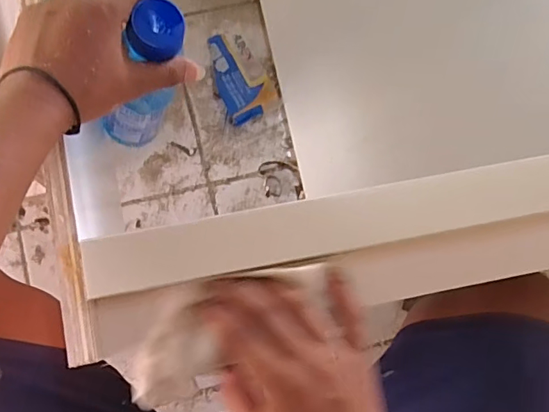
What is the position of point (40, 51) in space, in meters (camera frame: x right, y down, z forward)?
(-0.150, -0.099, 0.296)

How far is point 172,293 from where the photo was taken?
0.318 metres

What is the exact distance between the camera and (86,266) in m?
0.309

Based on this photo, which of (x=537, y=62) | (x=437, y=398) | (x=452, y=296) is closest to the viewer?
(x=437, y=398)

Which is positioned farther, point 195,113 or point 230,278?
point 195,113

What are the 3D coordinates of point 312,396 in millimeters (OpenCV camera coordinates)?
(22, 115, 285)

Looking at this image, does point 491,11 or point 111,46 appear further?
point 491,11

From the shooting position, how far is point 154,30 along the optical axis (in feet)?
1.102

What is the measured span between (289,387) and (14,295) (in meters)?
0.307

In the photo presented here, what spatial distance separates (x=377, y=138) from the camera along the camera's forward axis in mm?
727

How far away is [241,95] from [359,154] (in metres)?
0.211

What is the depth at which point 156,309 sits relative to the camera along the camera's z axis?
0.316 metres

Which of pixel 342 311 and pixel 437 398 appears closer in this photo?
pixel 342 311

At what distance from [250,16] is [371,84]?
0.256m

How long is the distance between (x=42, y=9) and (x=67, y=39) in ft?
0.103

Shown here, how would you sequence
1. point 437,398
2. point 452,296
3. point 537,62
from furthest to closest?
point 537,62 → point 452,296 → point 437,398

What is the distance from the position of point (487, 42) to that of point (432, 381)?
48.6 cm

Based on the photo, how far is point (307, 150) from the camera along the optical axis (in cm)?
75.9

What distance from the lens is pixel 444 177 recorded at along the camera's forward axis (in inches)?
15.11

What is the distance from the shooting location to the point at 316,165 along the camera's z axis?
0.749m

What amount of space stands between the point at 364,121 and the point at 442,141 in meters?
0.114

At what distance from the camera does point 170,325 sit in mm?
315

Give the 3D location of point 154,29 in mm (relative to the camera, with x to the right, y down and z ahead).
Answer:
(-86, -125, 336)
